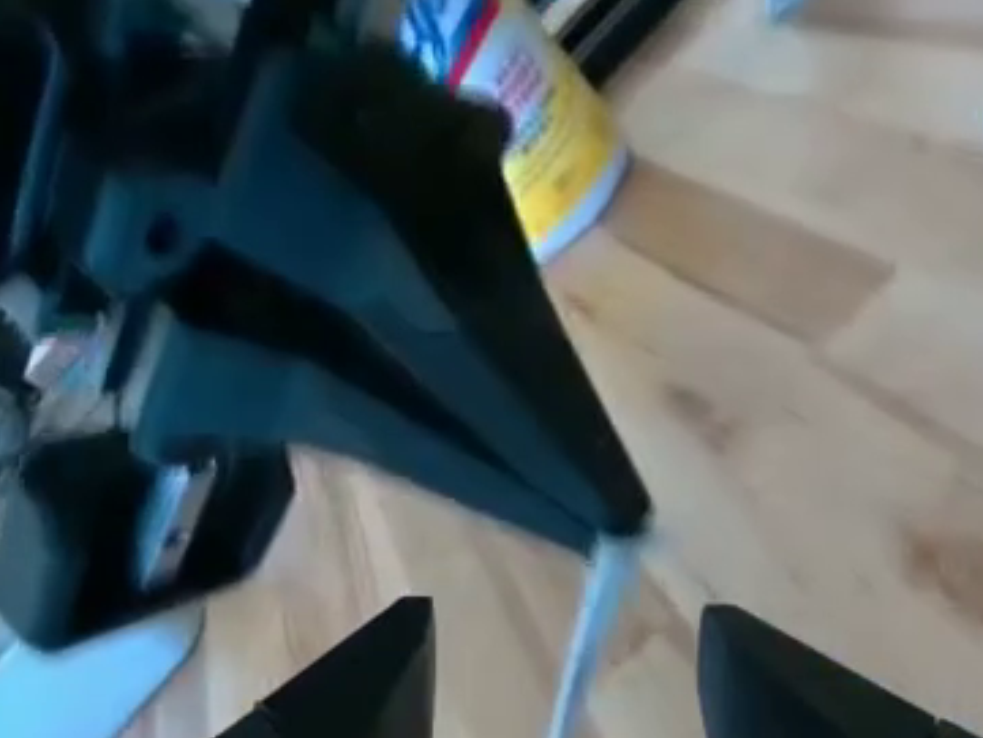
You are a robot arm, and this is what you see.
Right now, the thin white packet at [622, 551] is 27 millimetres from the gripper tips.
